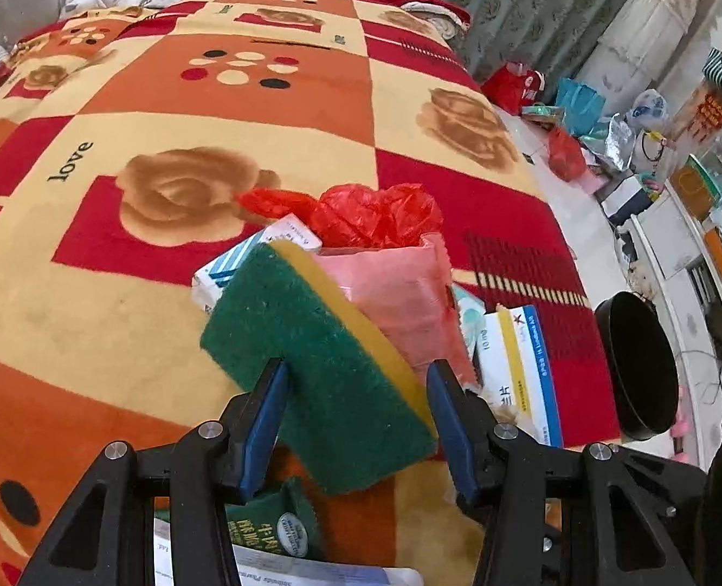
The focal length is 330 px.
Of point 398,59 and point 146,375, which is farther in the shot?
point 398,59

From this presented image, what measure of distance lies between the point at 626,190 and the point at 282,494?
2.08 metres

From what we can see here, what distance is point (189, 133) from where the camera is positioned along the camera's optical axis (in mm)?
243

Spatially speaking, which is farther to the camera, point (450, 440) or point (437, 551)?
point (437, 551)

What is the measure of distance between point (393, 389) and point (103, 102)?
1.311 feet

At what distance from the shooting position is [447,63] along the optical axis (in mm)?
518

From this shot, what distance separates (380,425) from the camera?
0.11 meters

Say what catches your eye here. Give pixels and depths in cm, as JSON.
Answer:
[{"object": "patterned blanket", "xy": [91, 286], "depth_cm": 16.1}, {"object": "pink packet", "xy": [405, 297], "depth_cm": 12.4}, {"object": "black round bin", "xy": [638, 368], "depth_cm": 37.8}]

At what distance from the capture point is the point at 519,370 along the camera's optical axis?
0.18 metres

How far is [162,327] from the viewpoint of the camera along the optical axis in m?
0.17

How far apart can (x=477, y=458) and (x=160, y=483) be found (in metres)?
0.08

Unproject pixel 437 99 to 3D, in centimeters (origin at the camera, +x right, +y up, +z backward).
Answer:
(10.6, 26.5, -39.7)

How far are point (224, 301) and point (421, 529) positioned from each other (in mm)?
155

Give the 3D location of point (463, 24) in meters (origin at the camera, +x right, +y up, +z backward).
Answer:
(0.386, 0.995, -0.901)

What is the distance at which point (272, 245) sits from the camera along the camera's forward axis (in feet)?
0.37

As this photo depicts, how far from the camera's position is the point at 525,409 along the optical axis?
0.551 feet

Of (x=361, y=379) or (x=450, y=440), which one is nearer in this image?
(x=450, y=440)

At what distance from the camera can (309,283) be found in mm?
111
